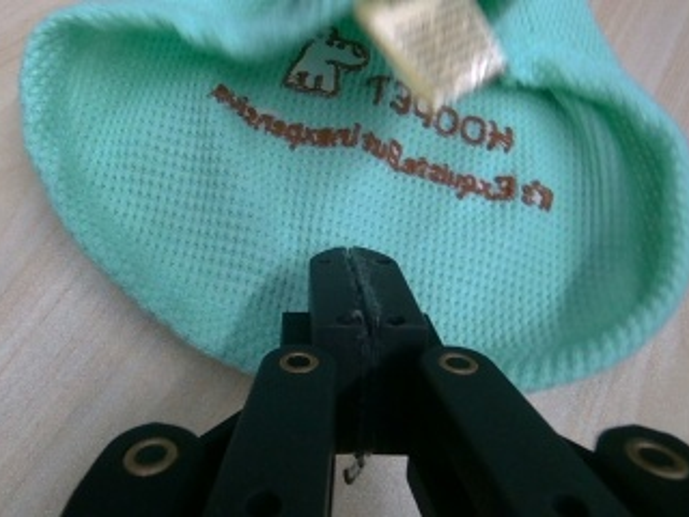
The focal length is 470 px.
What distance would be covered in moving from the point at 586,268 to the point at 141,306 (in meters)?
0.101

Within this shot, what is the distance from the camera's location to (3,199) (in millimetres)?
106

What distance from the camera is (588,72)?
0.387 ft

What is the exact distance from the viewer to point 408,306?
8.2cm

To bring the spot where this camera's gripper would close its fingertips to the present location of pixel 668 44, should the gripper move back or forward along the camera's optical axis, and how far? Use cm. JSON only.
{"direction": "forward", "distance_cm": 5.1}

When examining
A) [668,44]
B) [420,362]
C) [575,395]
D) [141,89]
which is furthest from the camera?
[668,44]

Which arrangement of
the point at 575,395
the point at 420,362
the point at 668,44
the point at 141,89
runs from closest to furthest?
the point at 420,362 < the point at 141,89 < the point at 575,395 < the point at 668,44

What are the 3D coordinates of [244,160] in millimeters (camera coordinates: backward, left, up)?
(-97, 21, 21)

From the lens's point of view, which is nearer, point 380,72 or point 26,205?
point 26,205

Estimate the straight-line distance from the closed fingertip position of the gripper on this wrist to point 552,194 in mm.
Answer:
54

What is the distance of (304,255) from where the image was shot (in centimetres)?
9.7

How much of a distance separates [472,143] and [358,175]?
0.034m

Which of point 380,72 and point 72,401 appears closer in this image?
point 72,401

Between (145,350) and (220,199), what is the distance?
0.130 feet

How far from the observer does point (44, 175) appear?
0.095 meters

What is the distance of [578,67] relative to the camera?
119 millimetres

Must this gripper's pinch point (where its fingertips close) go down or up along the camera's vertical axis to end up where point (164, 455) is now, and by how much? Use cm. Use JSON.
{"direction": "down", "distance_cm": 1.7}

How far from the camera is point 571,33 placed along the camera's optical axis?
0.135 meters

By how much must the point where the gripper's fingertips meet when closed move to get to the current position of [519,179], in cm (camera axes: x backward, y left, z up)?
(0.0, -4.1, 2.6)

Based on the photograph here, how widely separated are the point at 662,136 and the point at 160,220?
130 mm

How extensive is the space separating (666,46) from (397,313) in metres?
0.152

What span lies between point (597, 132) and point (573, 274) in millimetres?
38

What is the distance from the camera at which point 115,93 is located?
0.094m

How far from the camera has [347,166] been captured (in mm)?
103

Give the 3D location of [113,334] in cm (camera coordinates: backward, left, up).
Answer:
(-10.3, 5.3, -1.8)

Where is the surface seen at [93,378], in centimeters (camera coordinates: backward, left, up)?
(-10.0, 5.6, -2.7)
